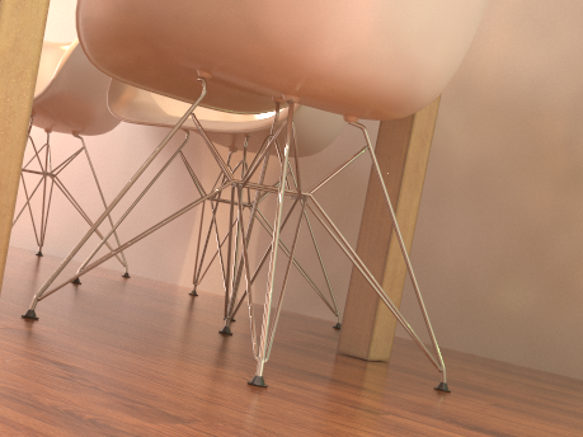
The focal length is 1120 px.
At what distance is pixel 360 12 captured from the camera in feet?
5.16

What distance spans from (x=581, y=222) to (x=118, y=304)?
44.6 inches

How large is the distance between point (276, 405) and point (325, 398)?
0.17m

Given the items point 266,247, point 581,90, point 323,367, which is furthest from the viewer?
point 266,247

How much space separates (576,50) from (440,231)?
1.82 feet

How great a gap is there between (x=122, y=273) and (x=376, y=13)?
7.08ft

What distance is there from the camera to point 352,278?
2.18 m

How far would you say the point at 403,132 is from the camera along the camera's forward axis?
2.15 metres

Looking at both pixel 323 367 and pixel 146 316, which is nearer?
pixel 323 367

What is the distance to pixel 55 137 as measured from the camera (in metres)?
4.00

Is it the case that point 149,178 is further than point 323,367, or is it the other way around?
point 149,178

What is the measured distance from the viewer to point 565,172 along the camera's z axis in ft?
9.12

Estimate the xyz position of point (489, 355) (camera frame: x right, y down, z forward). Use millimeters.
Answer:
(494, 343, 2833)

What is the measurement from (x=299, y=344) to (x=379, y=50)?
0.77 metres

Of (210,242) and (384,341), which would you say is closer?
(384,341)

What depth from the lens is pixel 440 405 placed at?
163cm

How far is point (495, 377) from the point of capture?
2.29 metres

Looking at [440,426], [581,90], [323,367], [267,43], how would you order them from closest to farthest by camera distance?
[440,426]
[267,43]
[323,367]
[581,90]

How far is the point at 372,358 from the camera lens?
84.3 inches

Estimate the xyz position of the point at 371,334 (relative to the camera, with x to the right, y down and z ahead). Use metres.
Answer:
(0.15, 0.22, 2.13)

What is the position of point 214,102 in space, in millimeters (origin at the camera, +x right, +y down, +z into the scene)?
(-141, -209, 2044)

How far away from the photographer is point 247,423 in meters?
1.15

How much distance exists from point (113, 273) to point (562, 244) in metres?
1.41
